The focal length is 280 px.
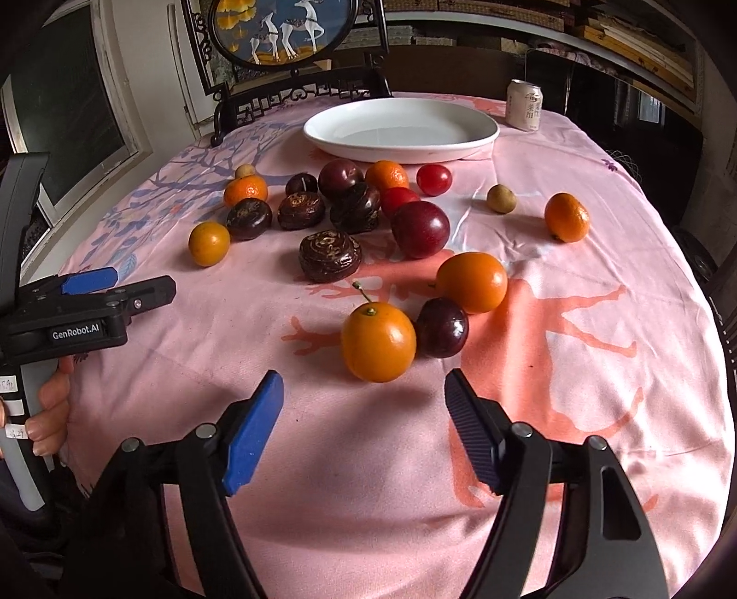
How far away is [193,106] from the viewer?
101.7 centimetres

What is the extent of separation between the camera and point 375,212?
197 mm

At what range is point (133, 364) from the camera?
15.3 centimetres

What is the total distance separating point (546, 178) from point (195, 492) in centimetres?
36.8

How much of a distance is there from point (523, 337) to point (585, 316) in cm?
5.4

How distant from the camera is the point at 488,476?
65 millimetres

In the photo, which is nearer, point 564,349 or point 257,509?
point 257,509

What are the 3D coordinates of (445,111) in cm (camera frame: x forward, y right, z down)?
(36.3, 12.8, -30.1)

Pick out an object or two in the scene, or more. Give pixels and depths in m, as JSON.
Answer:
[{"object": "stemmed orange", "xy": [378, 341], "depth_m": 0.116}, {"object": "counter", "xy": [576, 415], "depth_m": 0.107}, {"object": "white plate", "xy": [401, 132], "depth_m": 0.347}]

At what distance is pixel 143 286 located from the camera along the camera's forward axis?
13.0 centimetres

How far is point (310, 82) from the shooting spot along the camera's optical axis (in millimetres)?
460

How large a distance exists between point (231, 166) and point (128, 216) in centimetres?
20.2

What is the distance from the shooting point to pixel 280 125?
44.5cm

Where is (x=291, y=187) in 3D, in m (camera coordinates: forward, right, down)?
(0.238, -0.067, -0.103)

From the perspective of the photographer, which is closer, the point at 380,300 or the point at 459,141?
the point at 380,300

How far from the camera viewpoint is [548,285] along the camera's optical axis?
0.526 ft

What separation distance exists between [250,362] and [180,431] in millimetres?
61

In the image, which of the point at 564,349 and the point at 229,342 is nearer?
the point at 564,349
